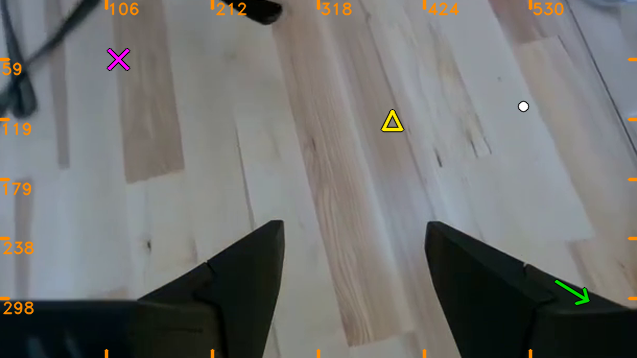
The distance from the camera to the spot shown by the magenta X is 28.6 cm.
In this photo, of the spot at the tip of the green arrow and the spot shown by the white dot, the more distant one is the spot shown by the white dot.
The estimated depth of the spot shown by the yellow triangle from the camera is 25.0 cm.
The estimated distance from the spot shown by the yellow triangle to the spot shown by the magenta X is 23.3 cm.
